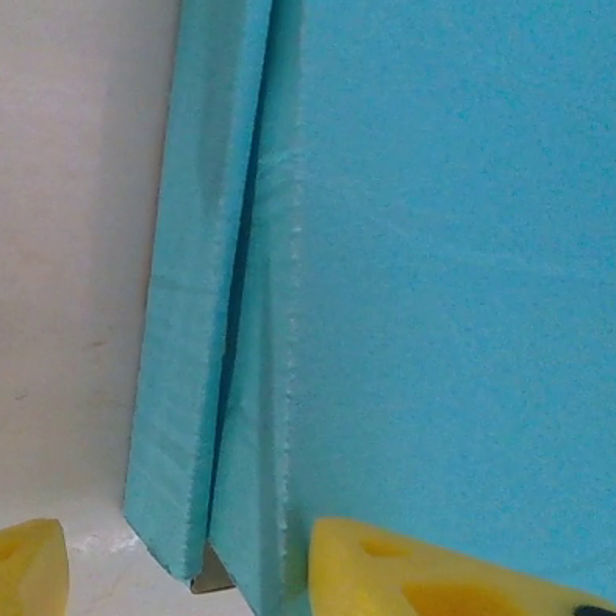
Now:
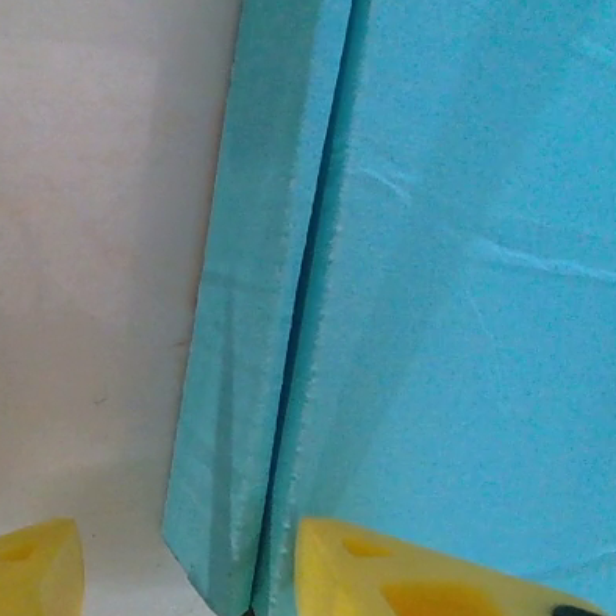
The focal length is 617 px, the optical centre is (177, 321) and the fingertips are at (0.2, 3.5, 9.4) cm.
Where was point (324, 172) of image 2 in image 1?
[251, 186]
